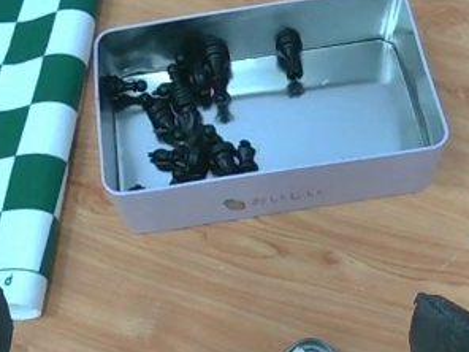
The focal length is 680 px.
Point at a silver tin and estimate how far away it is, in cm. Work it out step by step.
Location: (350, 140)
Edges: (252, 6), (283, 210)
Size in pixels = sqrt((283 - 252)**2 + (210 - 6)**2) = 206 px
True size ~ 12.9 cm
Depth = focal length * true size / size in pixels = 680 * 12.9 / 206 = 42.6 cm
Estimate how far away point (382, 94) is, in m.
0.439
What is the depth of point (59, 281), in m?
0.399
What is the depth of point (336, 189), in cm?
39.0
